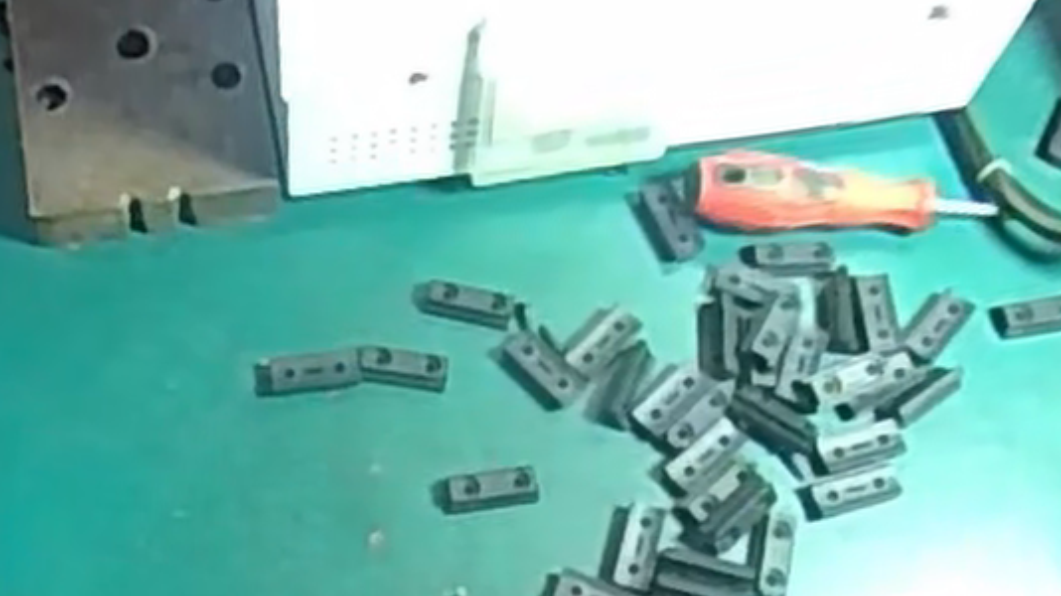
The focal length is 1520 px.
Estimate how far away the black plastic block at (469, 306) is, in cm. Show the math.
Edges: (413, 294), (521, 317)
Physical size across the line of sight ≈ 4.5 cm
Size in the image = √((521 - 413)² + (317 - 294)²) = 110 px
Distance from the camera = focal length · physical size / size in the image = 1520 · 4.5 / 110 = 62.2 cm
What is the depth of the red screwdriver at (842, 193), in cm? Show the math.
Edges: (691, 203), (994, 203)
Physical size across the line of sight ≈ 12.6 cm
Size in the image = 994 - 691 = 303 px
Distance from the camera = focal length · physical size / size in the image = 1520 · 12.6 / 303 = 63.2 cm
